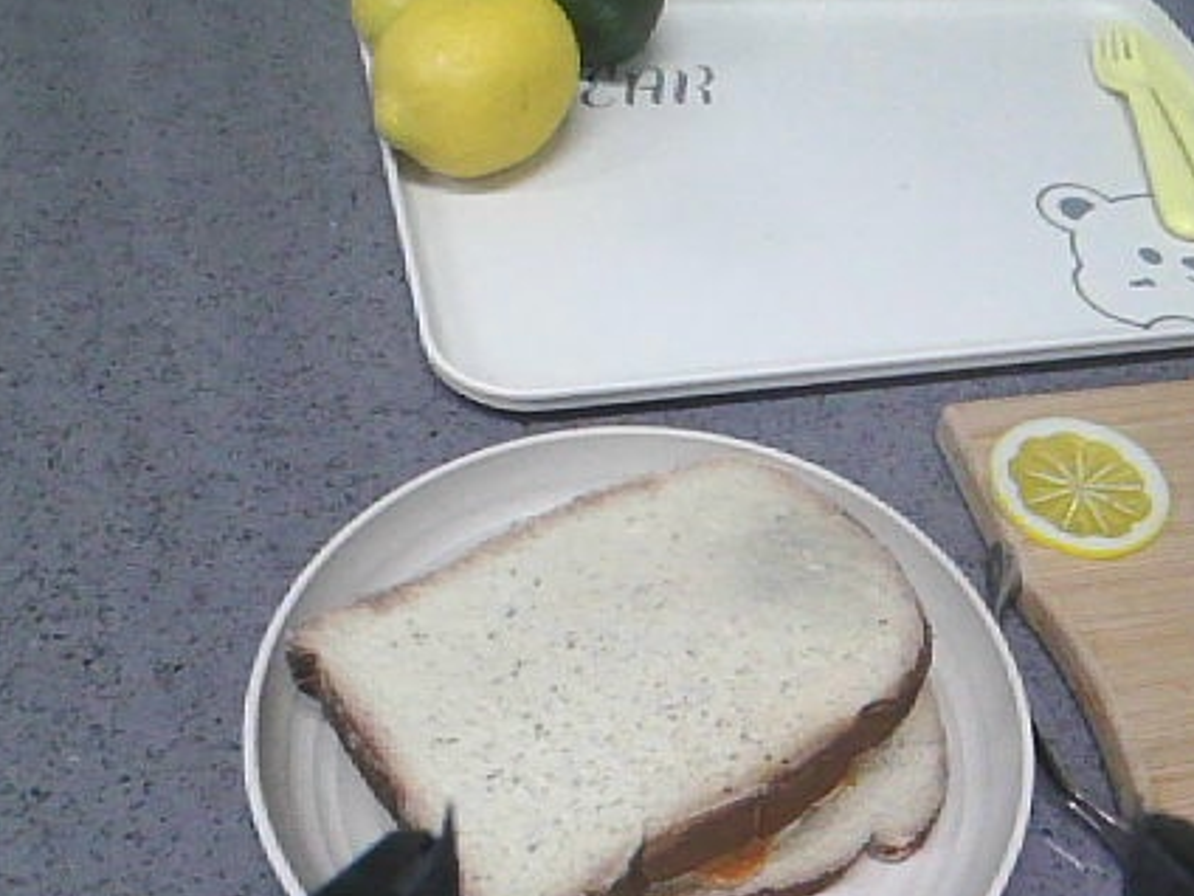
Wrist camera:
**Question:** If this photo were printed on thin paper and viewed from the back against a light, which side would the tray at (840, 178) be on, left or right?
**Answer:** left

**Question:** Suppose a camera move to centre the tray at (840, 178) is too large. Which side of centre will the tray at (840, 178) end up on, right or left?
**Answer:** left

